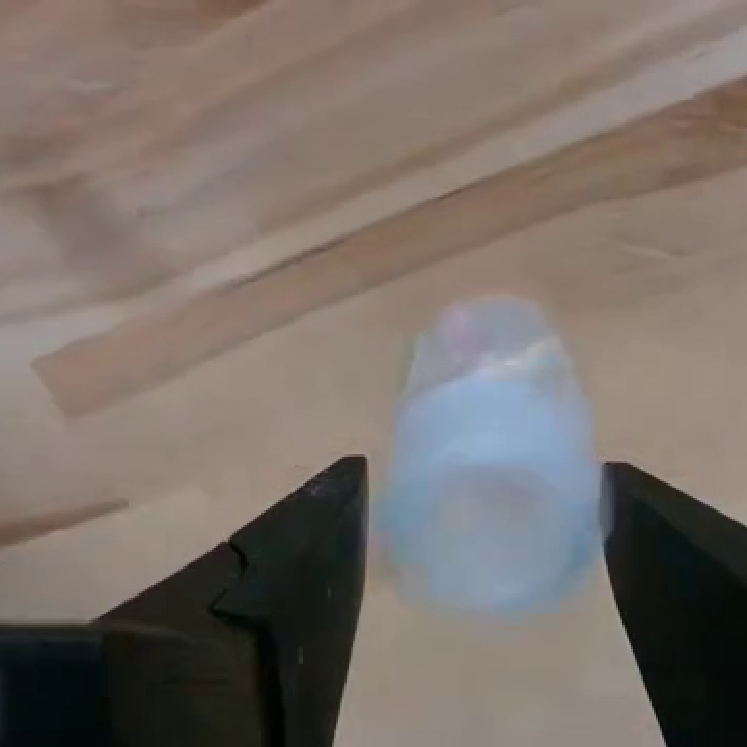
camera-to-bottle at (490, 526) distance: 98mm
